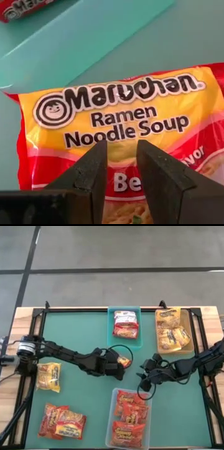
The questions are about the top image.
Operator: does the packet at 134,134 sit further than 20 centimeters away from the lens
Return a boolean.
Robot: False
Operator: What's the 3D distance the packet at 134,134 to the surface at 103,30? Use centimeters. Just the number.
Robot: 7.7
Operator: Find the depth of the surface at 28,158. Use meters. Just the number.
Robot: 0.096
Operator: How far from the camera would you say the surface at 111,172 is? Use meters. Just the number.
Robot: 0.097
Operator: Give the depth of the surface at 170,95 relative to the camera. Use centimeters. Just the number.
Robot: 10.5
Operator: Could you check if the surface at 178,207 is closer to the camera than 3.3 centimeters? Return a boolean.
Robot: False
